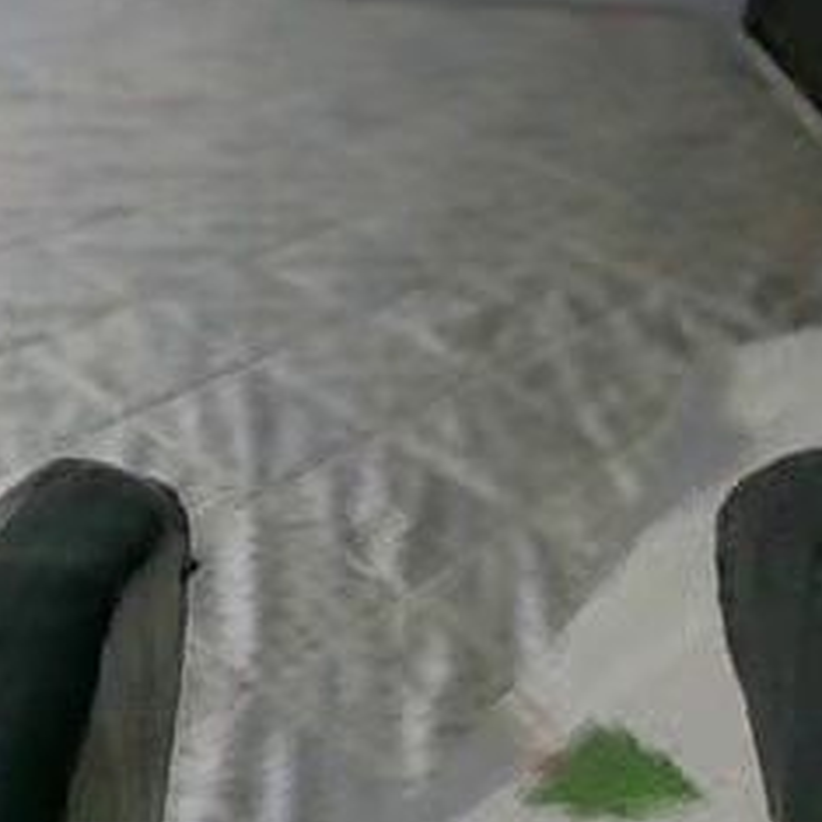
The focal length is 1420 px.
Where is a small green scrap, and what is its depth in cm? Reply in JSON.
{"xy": [620, 774], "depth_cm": 42.1}
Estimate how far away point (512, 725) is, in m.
0.47
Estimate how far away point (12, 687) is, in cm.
6.9
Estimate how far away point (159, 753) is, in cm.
9.7
